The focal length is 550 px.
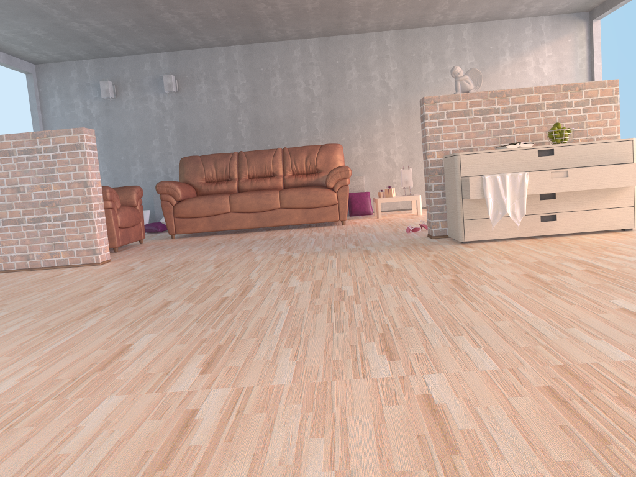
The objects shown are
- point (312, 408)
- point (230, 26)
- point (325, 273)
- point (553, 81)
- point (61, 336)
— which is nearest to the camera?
point (312, 408)

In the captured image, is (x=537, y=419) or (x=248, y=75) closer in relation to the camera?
(x=537, y=419)

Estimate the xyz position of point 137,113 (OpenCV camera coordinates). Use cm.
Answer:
(-254, -176, 777)

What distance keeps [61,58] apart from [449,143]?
5.94 metres

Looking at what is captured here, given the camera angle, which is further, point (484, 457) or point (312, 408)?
point (312, 408)

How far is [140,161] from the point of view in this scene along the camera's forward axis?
7.84 metres

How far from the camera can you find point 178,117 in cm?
775

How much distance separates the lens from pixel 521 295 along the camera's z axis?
2.11 metres

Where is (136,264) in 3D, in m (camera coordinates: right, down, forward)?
(-1.35, 0.20, 4.09)

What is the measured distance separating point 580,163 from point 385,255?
4.71 feet

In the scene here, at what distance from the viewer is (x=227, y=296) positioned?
2.59 meters

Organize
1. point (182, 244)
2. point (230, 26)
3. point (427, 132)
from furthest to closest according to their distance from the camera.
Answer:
point (230, 26) > point (182, 244) > point (427, 132)

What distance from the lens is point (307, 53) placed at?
761cm

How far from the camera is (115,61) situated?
25.3 feet

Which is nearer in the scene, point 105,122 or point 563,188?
point 563,188

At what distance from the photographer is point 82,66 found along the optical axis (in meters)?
7.72

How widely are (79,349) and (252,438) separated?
1024mm

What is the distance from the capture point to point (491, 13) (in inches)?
281

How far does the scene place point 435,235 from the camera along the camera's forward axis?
4.16 m

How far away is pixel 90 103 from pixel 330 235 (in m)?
4.65

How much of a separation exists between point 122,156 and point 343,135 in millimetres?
3155

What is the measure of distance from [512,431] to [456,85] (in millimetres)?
3488

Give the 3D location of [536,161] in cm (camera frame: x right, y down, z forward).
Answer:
(144, -51, 363)
